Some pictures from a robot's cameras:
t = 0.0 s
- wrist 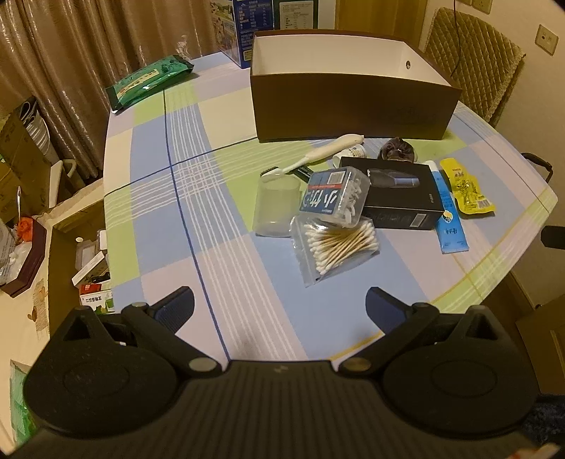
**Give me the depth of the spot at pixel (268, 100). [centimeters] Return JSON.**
{"value_cm": 35.3}

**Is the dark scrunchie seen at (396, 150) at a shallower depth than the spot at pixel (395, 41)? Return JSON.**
{"value": true}

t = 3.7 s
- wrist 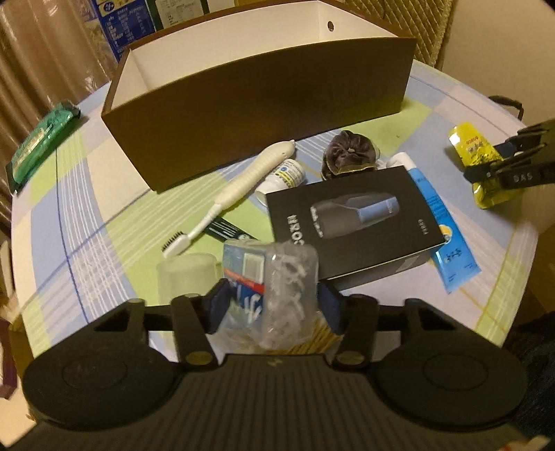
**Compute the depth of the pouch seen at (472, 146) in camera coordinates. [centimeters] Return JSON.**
{"value_cm": 20.3}

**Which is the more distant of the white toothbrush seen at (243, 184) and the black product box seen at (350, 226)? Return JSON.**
{"value": "white toothbrush"}

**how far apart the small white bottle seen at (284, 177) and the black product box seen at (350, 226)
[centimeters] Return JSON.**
{"value_cm": 8.1}

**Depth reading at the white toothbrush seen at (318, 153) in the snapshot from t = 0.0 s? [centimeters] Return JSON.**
{"value_cm": 36.4}

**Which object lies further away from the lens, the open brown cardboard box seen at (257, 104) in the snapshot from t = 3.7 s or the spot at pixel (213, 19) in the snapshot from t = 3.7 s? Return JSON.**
{"value": "spot at pixel (213, 19) in the snapshot from t = 3.7 s"}

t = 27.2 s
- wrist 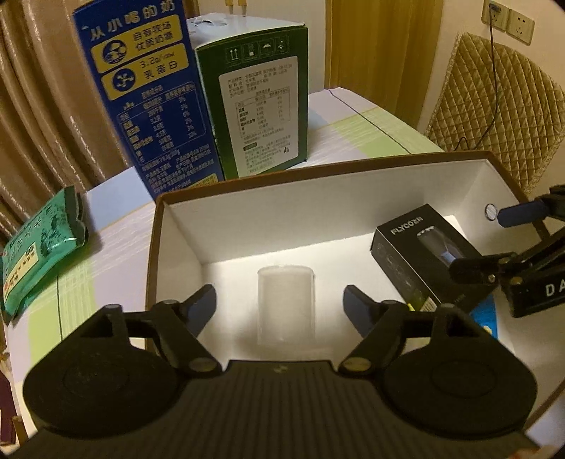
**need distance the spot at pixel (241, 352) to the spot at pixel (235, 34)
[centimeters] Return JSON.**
{"value_cm": 29.1}

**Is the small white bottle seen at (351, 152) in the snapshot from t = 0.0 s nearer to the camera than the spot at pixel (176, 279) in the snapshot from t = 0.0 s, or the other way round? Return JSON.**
{"value": "spot at pixel (176, 279) in the snapshot from t = 0.0 s"}

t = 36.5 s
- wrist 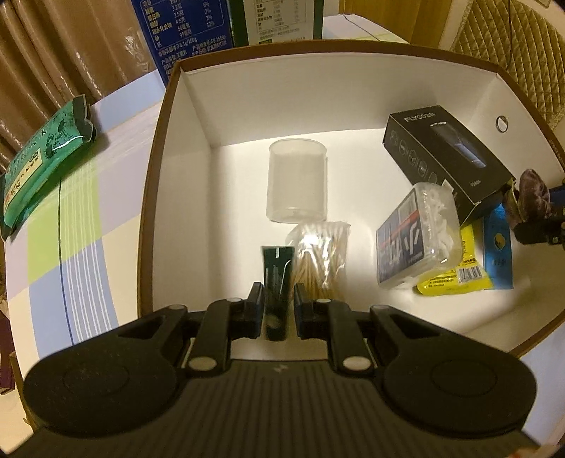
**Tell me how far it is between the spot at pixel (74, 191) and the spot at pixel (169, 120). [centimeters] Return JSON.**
{"value_cm": 22.4}

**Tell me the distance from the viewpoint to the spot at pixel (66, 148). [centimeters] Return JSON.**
{"value_cm": 23.5}

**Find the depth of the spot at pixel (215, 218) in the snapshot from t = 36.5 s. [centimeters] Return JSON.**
{"value_cm": 23.7}

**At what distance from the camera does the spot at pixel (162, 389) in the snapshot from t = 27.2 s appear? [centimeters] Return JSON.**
{"value_cm": 4.9}

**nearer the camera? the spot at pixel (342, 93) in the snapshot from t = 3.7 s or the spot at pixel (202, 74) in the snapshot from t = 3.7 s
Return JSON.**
{"value": "spot at pixel (202, 74) in the snapshot from t = 3.7 s"}

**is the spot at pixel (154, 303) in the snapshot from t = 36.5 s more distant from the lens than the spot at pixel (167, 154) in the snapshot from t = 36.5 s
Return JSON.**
{"value": false}

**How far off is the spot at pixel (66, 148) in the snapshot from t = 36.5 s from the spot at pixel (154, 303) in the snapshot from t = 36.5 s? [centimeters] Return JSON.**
{"value_cm": 28.3}

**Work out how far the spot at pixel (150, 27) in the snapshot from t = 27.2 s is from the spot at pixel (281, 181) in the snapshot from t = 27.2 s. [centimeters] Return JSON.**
{"value_cm": 16.8}

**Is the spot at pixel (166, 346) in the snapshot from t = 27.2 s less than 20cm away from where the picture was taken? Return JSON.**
{"value": true}

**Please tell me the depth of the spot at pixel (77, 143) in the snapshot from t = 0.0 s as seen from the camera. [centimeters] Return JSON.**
{"value_cm": 108.5}

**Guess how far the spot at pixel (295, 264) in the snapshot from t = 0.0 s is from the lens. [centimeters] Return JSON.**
{"value_cm": 30.7}

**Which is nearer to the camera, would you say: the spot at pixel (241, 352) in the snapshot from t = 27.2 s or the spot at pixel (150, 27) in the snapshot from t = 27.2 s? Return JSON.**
{"value": "spot at pixel (150, 27) in the snapshot from t = 27.2 s"}

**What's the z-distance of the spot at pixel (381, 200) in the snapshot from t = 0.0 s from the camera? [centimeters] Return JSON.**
{"value_cm": 28.7}

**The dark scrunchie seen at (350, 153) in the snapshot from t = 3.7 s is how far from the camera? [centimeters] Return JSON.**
{"value_cm": 22.2}

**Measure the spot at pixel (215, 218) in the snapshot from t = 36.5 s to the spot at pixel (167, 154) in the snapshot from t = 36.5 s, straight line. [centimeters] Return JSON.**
{"value_cm": 9.9}

